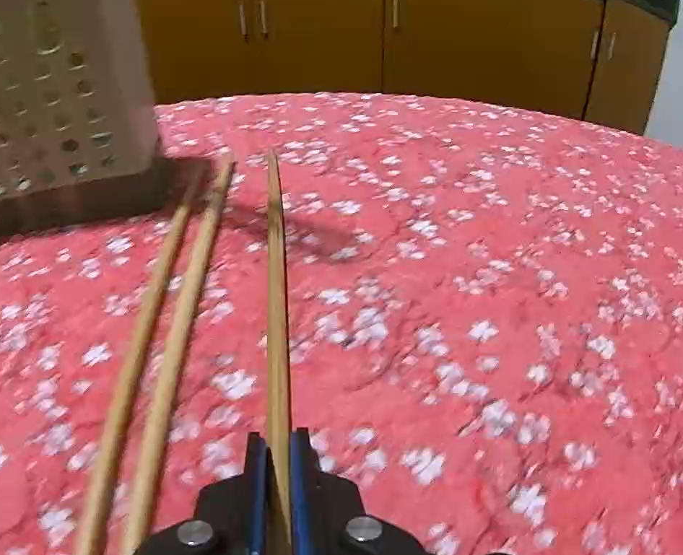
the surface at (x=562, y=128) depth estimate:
339 mm
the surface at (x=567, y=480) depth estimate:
120 mm
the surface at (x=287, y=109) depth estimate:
313 mm
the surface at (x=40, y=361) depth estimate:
142 mm
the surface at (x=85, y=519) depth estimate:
99 mm
